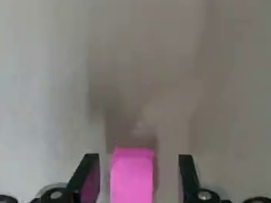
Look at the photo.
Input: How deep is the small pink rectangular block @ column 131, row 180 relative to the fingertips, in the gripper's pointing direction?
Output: 9 mm.
